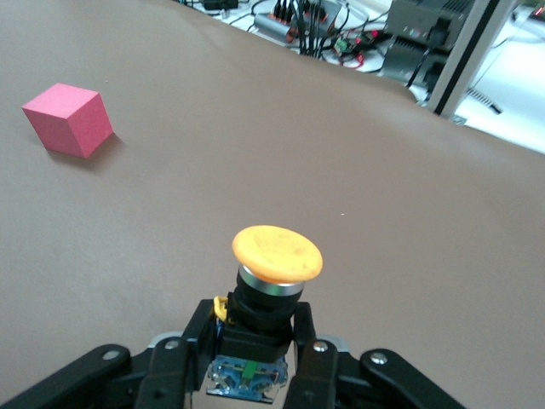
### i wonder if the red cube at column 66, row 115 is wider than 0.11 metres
No.

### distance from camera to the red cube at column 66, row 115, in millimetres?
364 millimetres.

